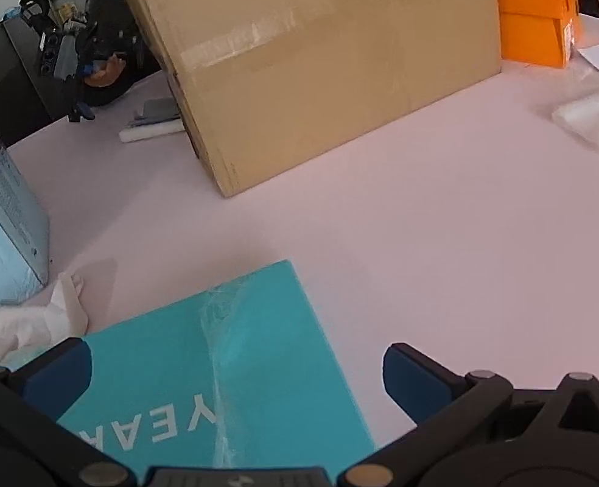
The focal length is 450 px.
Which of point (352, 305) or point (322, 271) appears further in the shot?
point (322, 271)

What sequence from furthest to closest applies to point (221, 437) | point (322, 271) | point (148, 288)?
point (148, 288) > point (322, 271) > point (221, 437)

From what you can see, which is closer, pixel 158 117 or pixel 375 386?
pixel 375 386

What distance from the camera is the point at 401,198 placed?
1.280 ft

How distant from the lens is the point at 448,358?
0.859 feet

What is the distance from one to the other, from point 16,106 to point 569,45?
2.85m

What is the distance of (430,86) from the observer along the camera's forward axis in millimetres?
492

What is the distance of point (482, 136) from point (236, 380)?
0.35 meters

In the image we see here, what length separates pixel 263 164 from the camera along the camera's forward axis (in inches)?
17.63

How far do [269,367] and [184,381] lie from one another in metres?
0.05

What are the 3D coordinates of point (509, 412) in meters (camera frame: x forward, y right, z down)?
(0.081, 0.044, 0.034)

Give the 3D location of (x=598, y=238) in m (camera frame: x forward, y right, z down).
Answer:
(0.294, 0.232, -0.002)

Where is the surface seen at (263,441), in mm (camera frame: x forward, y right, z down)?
(214, -16, 100)

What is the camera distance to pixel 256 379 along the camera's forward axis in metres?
0.24

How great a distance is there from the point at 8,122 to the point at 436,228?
2.59 meters

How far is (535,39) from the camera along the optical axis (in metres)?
0.52

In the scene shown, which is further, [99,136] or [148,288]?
[99,136]

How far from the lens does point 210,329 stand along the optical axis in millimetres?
280

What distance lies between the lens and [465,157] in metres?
0.41

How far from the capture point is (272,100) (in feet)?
1.36

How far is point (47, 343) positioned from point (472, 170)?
1.365ft

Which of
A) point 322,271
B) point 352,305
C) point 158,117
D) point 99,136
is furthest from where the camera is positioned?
point 99,136

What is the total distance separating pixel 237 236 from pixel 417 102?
26.6cm
